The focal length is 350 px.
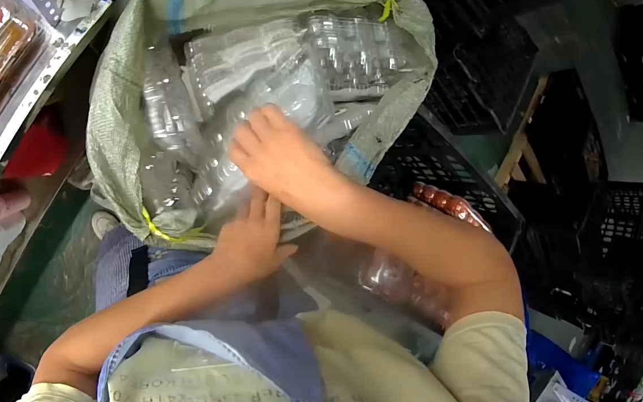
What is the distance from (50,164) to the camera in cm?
82.6

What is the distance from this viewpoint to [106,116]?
12.56 inches

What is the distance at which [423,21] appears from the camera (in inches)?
19.12

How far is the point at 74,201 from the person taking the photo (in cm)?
112.8

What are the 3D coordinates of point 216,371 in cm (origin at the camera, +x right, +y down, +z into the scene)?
(-7.6, 14.1, 25.2)

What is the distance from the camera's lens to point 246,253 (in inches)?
15.25

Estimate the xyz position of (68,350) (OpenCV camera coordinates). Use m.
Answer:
(-0.242, 0.166, 0.266)

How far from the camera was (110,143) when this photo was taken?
0.335 metres

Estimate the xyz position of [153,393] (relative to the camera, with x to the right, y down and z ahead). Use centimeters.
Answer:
(-11.3, 14.9, 21.2)

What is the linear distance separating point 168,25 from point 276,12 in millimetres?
157

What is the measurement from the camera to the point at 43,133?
70.0 cm

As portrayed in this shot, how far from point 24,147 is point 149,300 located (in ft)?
2.250

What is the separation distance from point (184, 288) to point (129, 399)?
150 millimetres

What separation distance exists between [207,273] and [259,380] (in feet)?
0.497

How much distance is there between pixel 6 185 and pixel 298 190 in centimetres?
93.6

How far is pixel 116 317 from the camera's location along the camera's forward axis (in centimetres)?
30.5

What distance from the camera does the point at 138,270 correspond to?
0.476 metres
